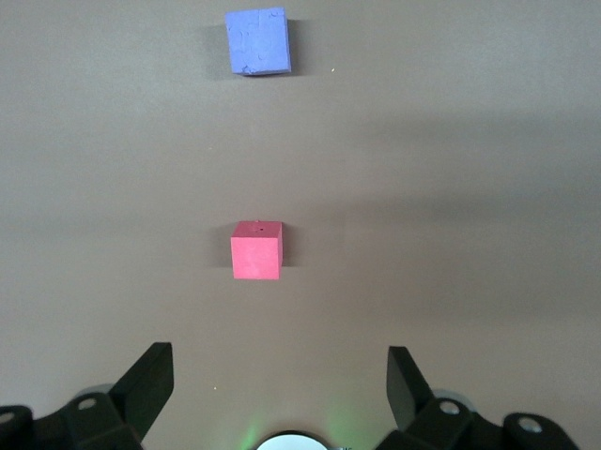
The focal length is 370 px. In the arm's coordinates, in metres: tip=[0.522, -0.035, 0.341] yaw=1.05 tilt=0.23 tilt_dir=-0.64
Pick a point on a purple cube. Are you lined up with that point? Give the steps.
Purple cube: pixel (256, 42)
Where the gripper would land: (302, 195)
Gap right in the image ≈ -0.042 m
Gap up in the image ≈ 0.179 m
Image right, in the arm's axes = (cos(yaw), sin(yaw)) = (cos(1.05), sin(1.05)) = (0.498, 0.867)
Image up, in the arm's axes = (-sin(yaw), cos(yaw)) = (-0.867, 0.498)
Move = gap right * image right + gap up * image up = -0.042 * (0.498, 0.867) + 0.179 * (-0.867, 0.498) = (-0.176, 0.053) m
Target = tip + move = (0.522, -0.035) + (-0.176, 0.053) = (0.346, 0.018) m
Length of the move = sqrt((-0.176)^2 + 0.053^2) = 0.184 m
Lined up (within 0.02 m)? 0.184 >= 0.02, so no
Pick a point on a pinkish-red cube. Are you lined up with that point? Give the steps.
Pinkish-red cube: pixel (256, 251)
Where the gripper would land: (302, 195)
Gap right in the image ≈ -0.058 m
Gap up in the image ≈ -0.060 m
Image right, in the arm's axes = (cos(yaw), sin(yaw)) = (cos(1.05), sin(1.05)) = (0.498, 0.867)
Image up, in the arm's axes = (-sin(yaw), cos(yaw)) = (-0.867, 0.498)
Move = gap right * image right + gap up * image up = -0.058 * (0.498, 0.867) + (-0.060) * (-0.867, 0.498) = (0.023, -0.080) m
Target = tip + move = (0.522, -0.035) + (0.023, -0.080) = (0.545, -0.115) m
Length of the move = sqrt(0.023^2 + (-0.080)^2) = 0.083 m
Lined up (within 0.02 m)? 0.083 >= 0.02, so no
